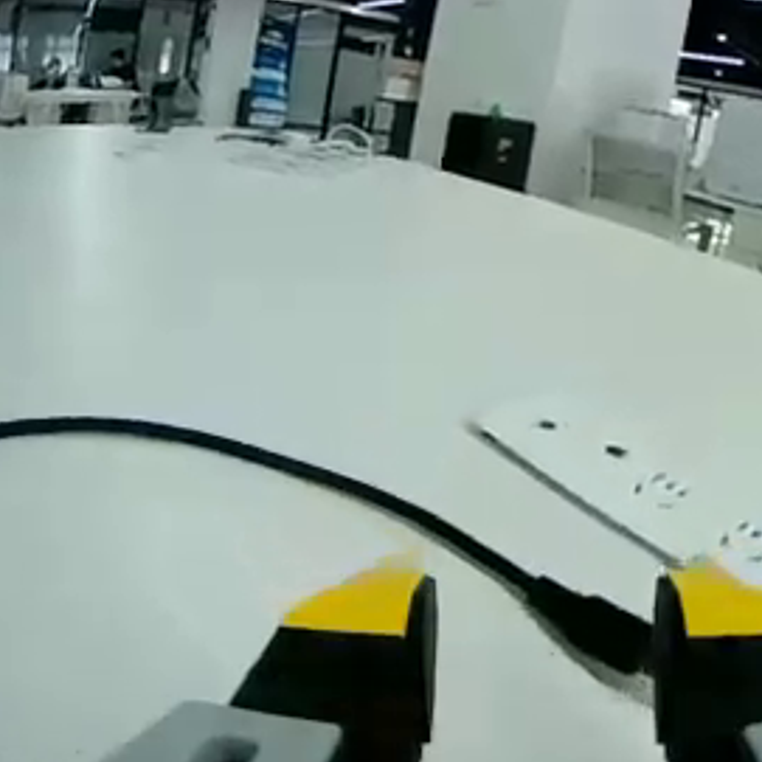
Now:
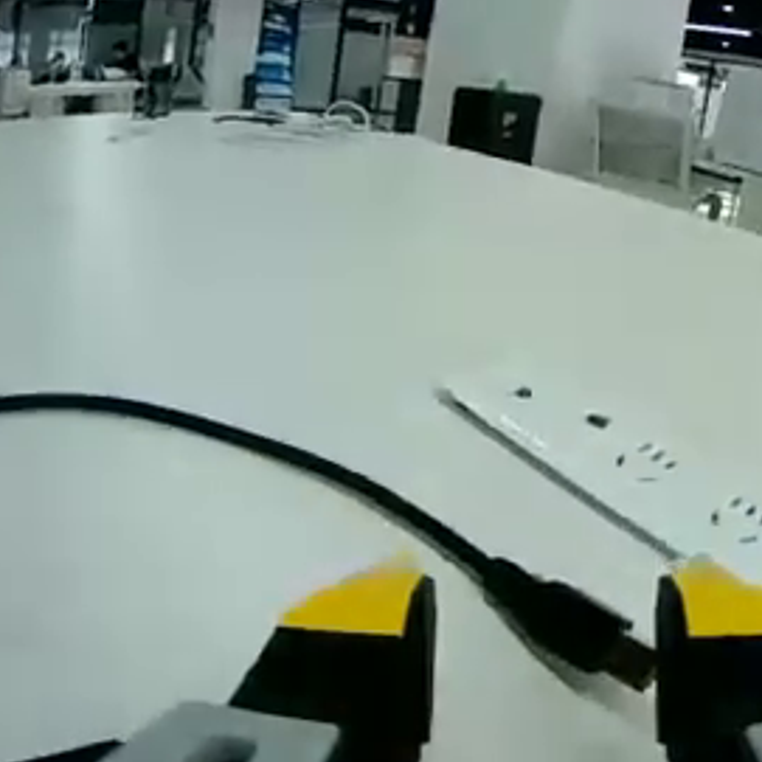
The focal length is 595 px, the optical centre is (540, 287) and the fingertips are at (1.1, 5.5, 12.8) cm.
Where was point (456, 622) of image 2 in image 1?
[460, 624]
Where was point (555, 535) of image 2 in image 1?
[584, 557]
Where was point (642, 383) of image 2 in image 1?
[652, 413]
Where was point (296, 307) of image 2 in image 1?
[316, 333]
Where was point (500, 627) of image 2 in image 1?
[538, 636]
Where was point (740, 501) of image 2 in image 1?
[747, 525]
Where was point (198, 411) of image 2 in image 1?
[225, 435]
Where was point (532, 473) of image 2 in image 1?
[558, 500]
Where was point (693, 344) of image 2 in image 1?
[696, 375]
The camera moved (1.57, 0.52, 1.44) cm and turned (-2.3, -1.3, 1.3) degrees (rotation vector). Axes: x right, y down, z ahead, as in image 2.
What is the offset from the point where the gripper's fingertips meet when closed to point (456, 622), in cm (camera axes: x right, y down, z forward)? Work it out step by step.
In image 1: (460, 624)
Lens distortion: too large to triangulate
Depth ≈ 13.4 cm
Right of the camera ≈ -2.1 cm
Down from the camera ≈ 8.6 cm
From the fingertips = (right, down, depth) - fingertips = (-2.1, 8.6, 13.4) - (1.1, 5.5, 12.8) = (-3.2, 3.1, 0.6) cm
Between the fingers? no
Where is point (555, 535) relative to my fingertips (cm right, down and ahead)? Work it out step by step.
In image 1: (584, 557)
Lens distortion: too large to triangulate
Depth ≈ 17.4 cm
Right of the camera ≈ 0.5 cm
Down from the camera ≈ 7.7 cm
From the fingertips = (right, down, depth) - fingertips = (0.5, 7.7, 17.4) - (1.1, 5.5, 12.8) = (-0.6, 2.2, 4.6) cm
Between the fingers? no
